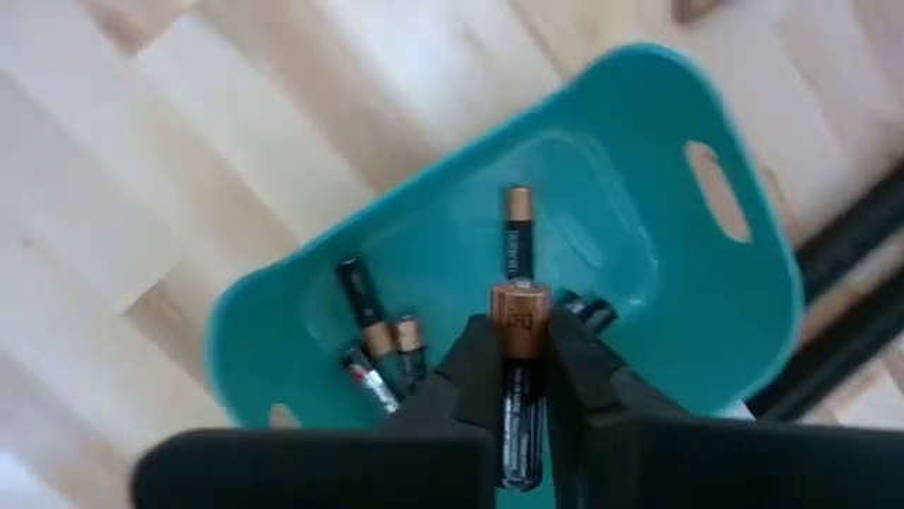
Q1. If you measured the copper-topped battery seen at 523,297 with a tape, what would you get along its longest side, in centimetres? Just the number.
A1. 1.7

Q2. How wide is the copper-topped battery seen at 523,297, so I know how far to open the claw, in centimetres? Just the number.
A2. 1.1

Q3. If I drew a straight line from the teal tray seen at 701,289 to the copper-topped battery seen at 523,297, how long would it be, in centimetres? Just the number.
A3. 16.1

